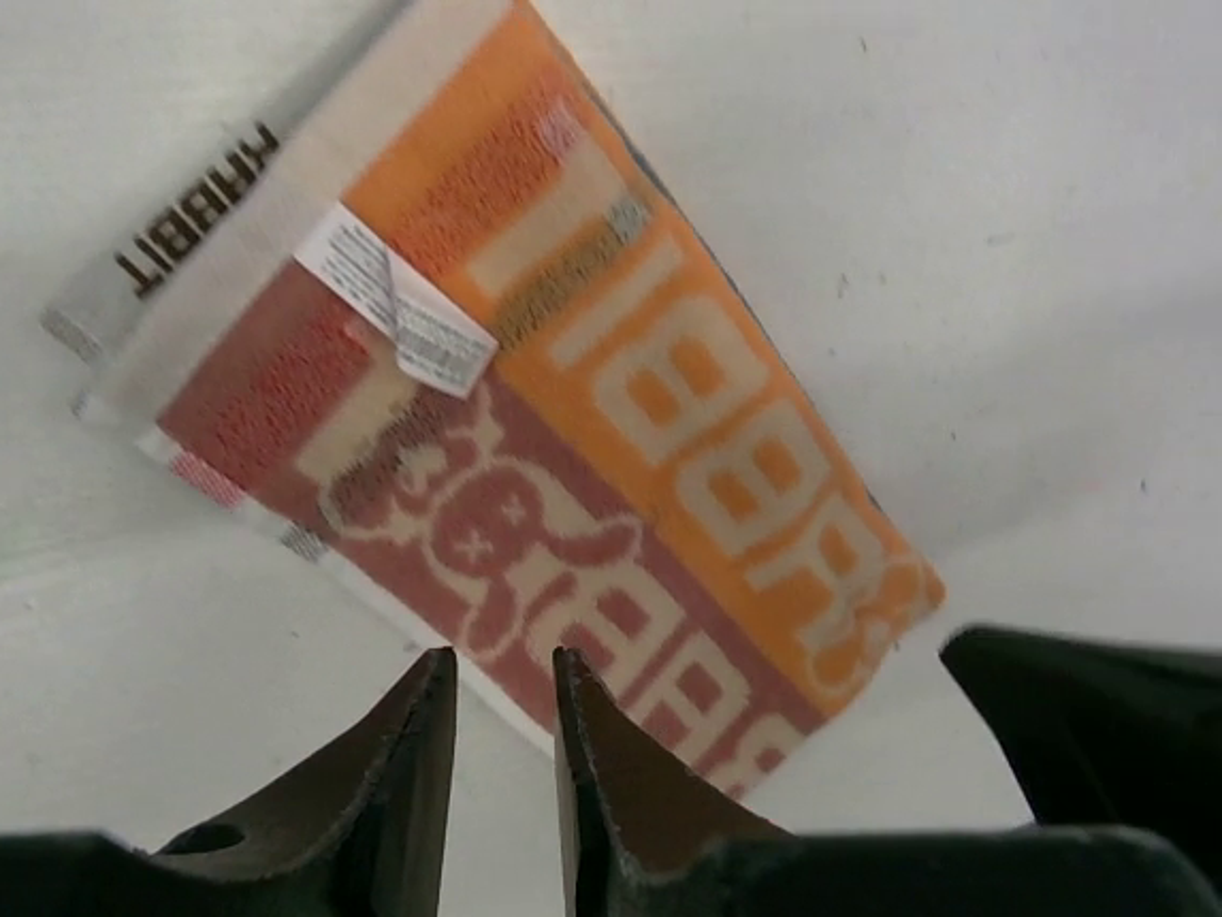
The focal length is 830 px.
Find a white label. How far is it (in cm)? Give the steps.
Position in the image: (442, 346)
Edges: (312, 233), (476, 379)
Size in the image = sqrt((476 - 312)**2 + (379 - 233)**2) = 220 px
Real size ~ 4.9 cm
Distance = focal length * real size / size in the image = 830 * 4.9 / 220 = 18.5 cm
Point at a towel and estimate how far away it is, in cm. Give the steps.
Position in the image: (636, 495)
Edges: (389, 616), (714, 258)
Size in the image = sqrt((714 - 389)**2 + (616 - 258)**2) = 484 px
Real size ~ 12.6 cm
Distance = focal length * real size / size in the image = 830 * 12.6 / 484 = 21.6 cm
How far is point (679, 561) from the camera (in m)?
0.241
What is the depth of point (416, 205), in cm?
18.6
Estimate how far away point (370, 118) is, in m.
0.183
